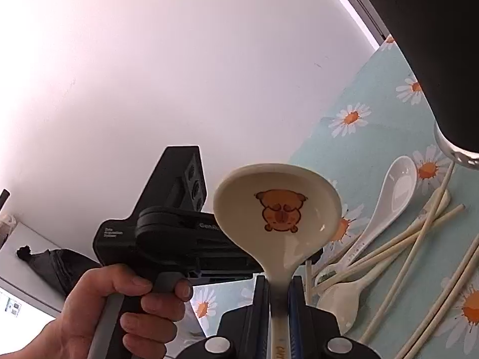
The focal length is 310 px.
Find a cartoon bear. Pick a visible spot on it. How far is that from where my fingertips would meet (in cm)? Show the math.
Where the fingertips would meet: pixel (278, 296), depth ≈ 12.9 cm
Cartoon bear: pixel (274, 214), depth ≈ 10.3 cm
Ahead = object depth - fingertip depth = 10.3 - 12.9 = -2.6 cm
Right of the fingertips ≈ -0.2 cm
Down from the fingertips ≈ -3.5 cm
Straight-line distance = √(ahead² + right² + down²) = √((-2.6)² + (-0.2)² + (-3.5)²) = 4.4 cm
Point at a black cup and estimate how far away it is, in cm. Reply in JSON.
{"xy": [455, 44], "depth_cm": 14.3}
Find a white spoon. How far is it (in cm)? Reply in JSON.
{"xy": [389, 199], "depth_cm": 26.2}
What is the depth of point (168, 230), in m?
0.200
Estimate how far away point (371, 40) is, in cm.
157.9
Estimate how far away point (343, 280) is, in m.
0.252
